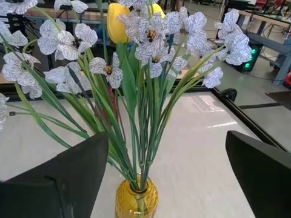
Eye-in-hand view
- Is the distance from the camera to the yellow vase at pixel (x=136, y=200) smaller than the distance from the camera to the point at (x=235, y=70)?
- Yes.
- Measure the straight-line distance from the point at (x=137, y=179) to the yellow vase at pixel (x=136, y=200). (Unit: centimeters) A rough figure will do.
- Approx. 3 centimetres.
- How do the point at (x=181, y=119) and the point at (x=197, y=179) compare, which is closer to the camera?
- The point at (x=197, y=179).
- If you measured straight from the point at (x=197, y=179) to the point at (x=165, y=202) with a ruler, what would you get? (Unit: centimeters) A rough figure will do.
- Approx. 9 centimetres.
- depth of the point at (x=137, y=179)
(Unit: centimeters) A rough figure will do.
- Approx. 26 centimetres.
